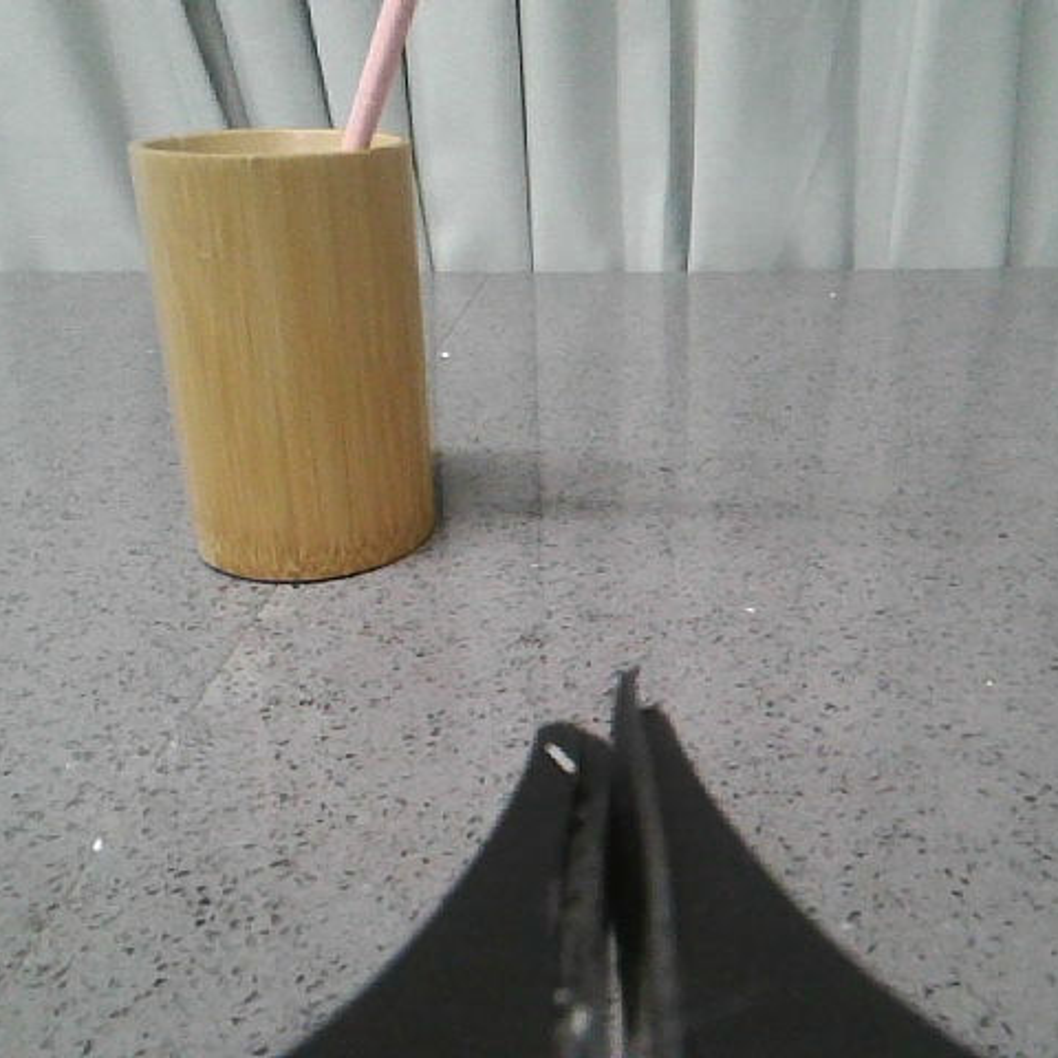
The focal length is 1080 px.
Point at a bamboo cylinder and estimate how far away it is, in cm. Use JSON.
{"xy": [298, 347], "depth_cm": 31.5}
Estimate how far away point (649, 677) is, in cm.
29.2
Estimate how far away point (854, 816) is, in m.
0.240
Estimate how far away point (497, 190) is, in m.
0.736
